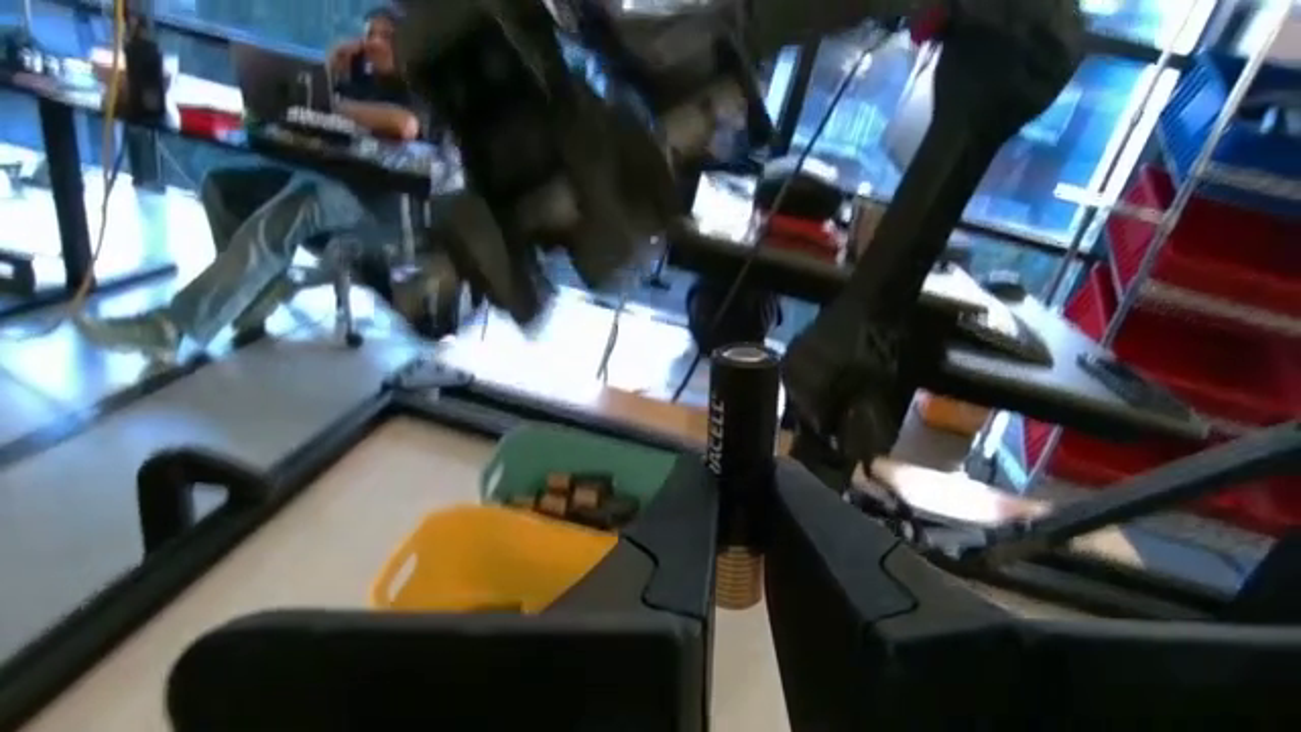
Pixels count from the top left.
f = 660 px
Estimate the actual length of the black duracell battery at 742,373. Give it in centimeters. 3
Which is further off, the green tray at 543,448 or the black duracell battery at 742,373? green tray
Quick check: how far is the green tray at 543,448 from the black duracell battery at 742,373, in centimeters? 40
